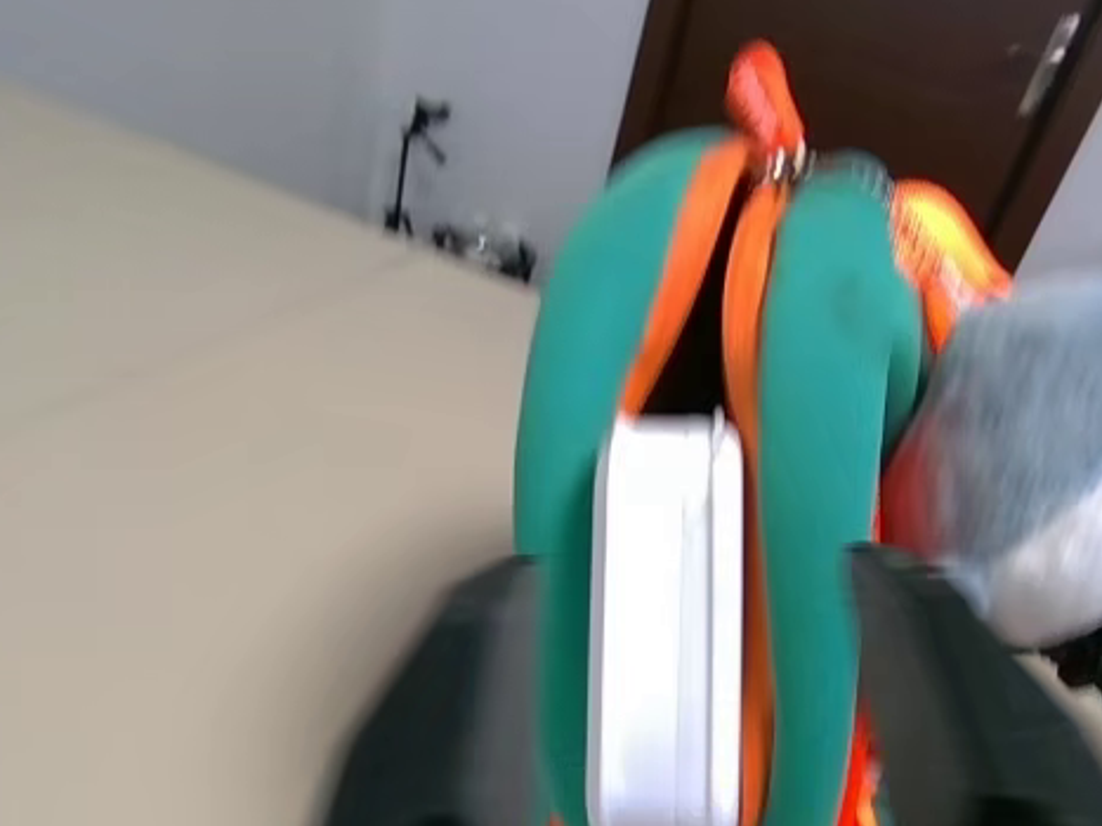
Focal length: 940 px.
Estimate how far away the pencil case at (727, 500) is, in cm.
19.6
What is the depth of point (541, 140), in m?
2.21
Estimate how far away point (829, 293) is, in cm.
19.3
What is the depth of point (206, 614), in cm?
39.2
